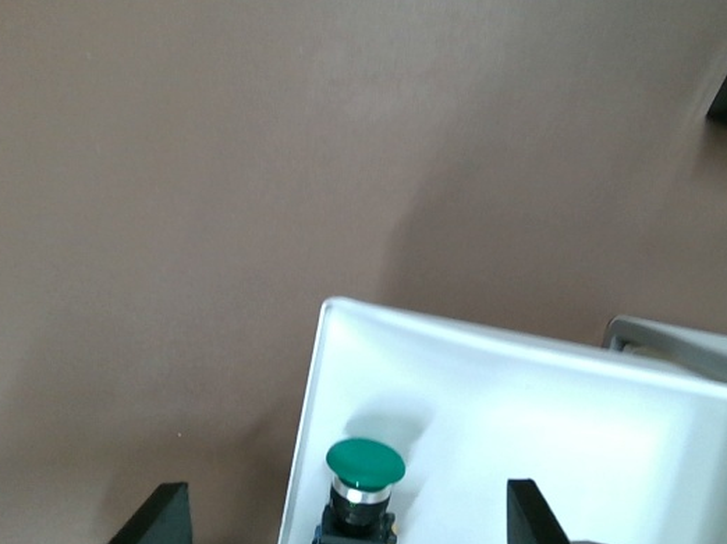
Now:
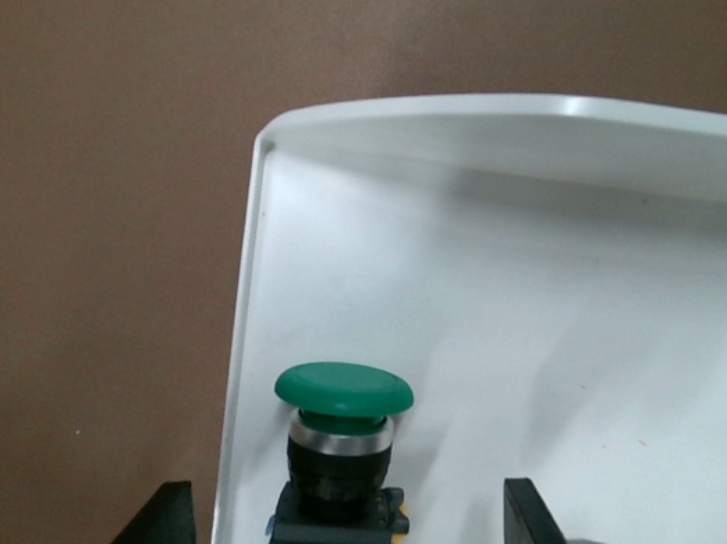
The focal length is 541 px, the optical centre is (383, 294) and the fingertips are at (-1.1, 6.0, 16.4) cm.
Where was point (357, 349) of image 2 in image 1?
[375, 431]
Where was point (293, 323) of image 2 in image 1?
[335, 407]
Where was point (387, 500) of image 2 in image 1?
[385, 522]
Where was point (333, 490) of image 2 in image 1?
[356, 520]
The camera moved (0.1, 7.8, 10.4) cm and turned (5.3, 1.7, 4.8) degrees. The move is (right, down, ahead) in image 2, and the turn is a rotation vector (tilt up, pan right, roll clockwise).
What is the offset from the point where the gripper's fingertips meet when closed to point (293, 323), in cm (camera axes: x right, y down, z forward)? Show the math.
Same point in image 1: (335, 407)
Lens distortion: small
With the camera's turn undone = (335, 407) rotated by (-5.3, -1.7, -4.8) degrees = (329, 465)
Shift in y = 465 − 323 = 142 px
Pixels from centre = 465 − 294 = 171 px
Depth = (focal length × move down − pixels from centre × move ahead) ÷ shift = (541 × 7.8 − 171 × 10.4) ÷ 142 = (4219.8 − 1778.4) ÷ 142 = 2441.4 ÷ 142 = 17.2 cm
Right of the camera = (x − centre x) × depth ÷ focal length = (293 − 383) × 17.2 ÷ 541 = -2.9 cm
Down from the camera = (y − centre y) × depth ÷ focal length = (323 − 294) × 17.2 ÷ 541 = 0.9 cm
From the fingertips = (right, down, depth) − fingertips = (-2.9, 0.9, 17.2) − (-1.1, 6.0, 16.4) = (-1.8, -5.1, 0.8) cm
Would closing now pinch that exact spot? no
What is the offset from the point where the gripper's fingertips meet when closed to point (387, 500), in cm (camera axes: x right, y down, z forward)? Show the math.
Same point in image 1: (385, 522)
Lens distortion: small
With the camera's turn undone = (385, 522) rotated by (-5.3, -1.7, -4.8) degrees = (391, 583)
Shift in y = 583 − 500 = 83 px
Pixels from centre = 583 − 294 = 289 px
Depth = (focal length × move down − pixels from centre × move ahead) ÷ shift = (541 × 7.8 − 289 × 10.4) ÷ 83 = (4219.8 − 3005.6) ÷ 83 = 1214.2 ÷ 83 = 14.6 cm
Right of the camera = (x − centre x) × depth ÷ focal length = (387 − 383) × 14.6 ÷ 541 = 0.1 cm
Down from the camera = (y − centre y) × depth ÷ focal length = (500 − 294) × 14.6 ÷ 541 = 5.6 cm
From the fingertips = (right, down, depth) − fingertips = (0.1, 5.6, 14.6) − (-1.1, 6.0, 16.4) = (1.2, -0.4, -1.8) cm
Would closing now pinch that exact spot? yes
